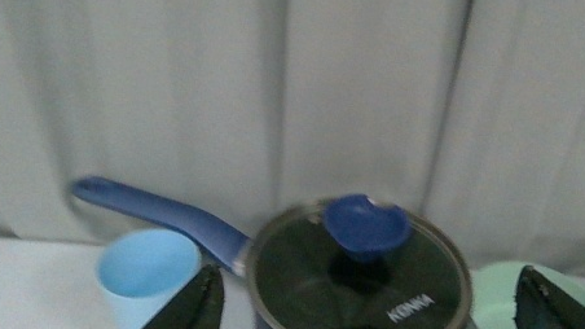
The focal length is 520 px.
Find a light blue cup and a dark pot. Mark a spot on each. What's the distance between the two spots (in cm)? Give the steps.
Light blue cup: at (146, 266), depth: about 42.7 cm
Dark pot: at (382, 270), depth: about 38.4 cm
Gap across the image: about 18.9 cm
Depth gap = 42.7 - 38.4 = 4.3 cm
Total distance = sqrt(gap across the image^2 + depth gap^2) = sqrt(18.9^2 + 4.3^2) = 19.4 cm
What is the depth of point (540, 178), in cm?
43.2
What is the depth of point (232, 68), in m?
0.387
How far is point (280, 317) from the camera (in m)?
0.348
